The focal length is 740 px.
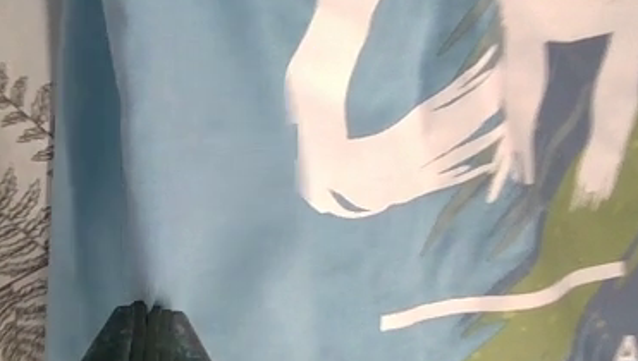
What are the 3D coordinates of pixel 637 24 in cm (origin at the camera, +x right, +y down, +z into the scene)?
(9.3, -4.6, 25.0)

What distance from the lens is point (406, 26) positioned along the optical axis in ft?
0.664

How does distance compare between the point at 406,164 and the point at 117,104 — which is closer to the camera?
the point at 117,104

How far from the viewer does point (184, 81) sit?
166mm

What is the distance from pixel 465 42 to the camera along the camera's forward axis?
213mm

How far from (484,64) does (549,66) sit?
0.025 meters

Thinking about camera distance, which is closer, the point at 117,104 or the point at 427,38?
the point at 117,104

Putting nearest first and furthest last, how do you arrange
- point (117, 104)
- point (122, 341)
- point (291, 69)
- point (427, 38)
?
point (122, 341) → point (117, 104) → point (291, 69) → point (427, 38)

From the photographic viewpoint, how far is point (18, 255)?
0.154 meters

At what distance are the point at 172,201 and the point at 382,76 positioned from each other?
0.067 meters

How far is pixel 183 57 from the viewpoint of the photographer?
0.542 ft

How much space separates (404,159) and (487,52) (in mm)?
38

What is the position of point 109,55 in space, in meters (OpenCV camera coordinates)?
(-0.047, -0.028, 0.161)

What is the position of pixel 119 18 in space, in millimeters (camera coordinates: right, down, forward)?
(-43, -35, 155)

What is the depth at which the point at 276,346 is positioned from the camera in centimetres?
18.9

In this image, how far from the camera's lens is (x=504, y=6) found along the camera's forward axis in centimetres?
22.0

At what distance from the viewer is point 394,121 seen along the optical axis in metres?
0.204

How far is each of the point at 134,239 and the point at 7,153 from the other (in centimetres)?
3.4

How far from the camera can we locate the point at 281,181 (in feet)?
0.611

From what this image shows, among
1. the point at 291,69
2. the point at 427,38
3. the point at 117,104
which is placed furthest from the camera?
the point at 427,38

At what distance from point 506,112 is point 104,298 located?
0.126m

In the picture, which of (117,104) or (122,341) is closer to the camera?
(122,341)
